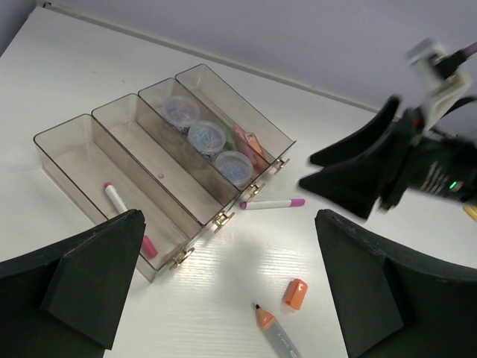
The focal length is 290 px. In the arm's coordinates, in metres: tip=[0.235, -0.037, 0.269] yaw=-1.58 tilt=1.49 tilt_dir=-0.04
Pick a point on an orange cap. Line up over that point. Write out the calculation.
Orange cap: at (297, 289)
Where the gripper would land: (162, 310)
Gap right in the picture: about 0.186 m
Gap up in the picture: about 0.039 m
Picture right, in the arm's axes = (cos(yaw), sin(yaw)) = (cos(-1.58), sin(-1.58)) = (-0.009, -1.000)
Picture up, in the arm's axes = (-sin(yaw), cos(yaw)) = (1.000, -0.009)
Move = gap right * picture right + gap up * picture up = 0.186 * (-0.009, -1.000) + 0.039 * (1.000, -0.009) = (0.037, -0.186) m
Goal = tip + move = (0.235, -0.037) + (0.037, -0.186) = (0.272, -0.223) m
Distance to move = sqrt(0.037^2 + (-0.186)^2) = 0.190 m
Lined up already (within 0.02 m)? 0.190 >= 0.02, so no
